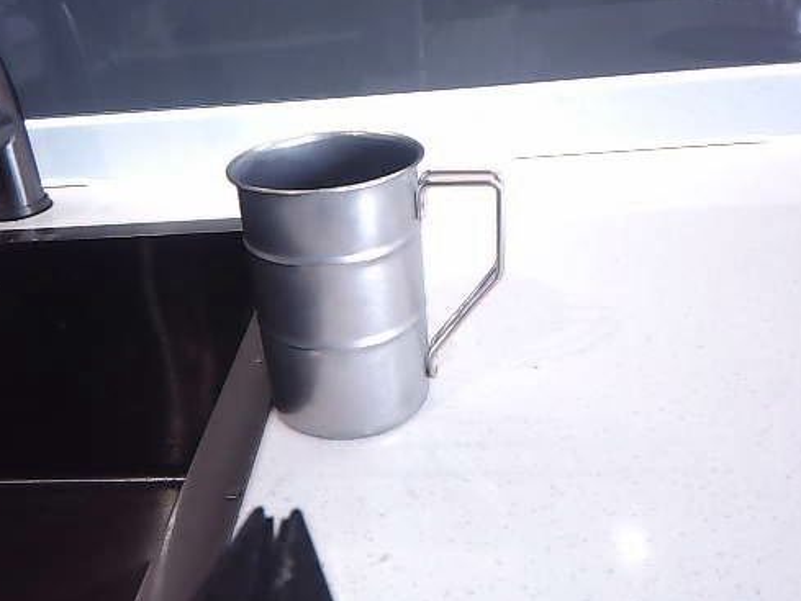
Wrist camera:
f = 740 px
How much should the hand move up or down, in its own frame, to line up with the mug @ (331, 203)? Move 2.7 centimetres down.
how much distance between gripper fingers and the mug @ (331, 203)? My estimate: 14.7 centimetres.
